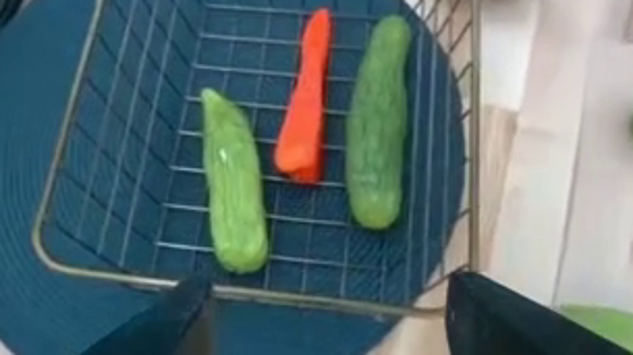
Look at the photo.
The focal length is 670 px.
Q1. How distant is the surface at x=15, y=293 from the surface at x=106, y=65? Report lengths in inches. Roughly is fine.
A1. 7 in.

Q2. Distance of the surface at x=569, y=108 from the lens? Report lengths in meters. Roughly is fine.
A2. 0.51 m.

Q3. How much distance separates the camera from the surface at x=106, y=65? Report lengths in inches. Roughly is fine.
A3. 20 in.

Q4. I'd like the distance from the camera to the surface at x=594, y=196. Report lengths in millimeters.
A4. 479 mm.

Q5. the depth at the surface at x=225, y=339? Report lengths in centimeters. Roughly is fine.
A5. 43 cm.

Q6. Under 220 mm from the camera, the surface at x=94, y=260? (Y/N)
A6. N.

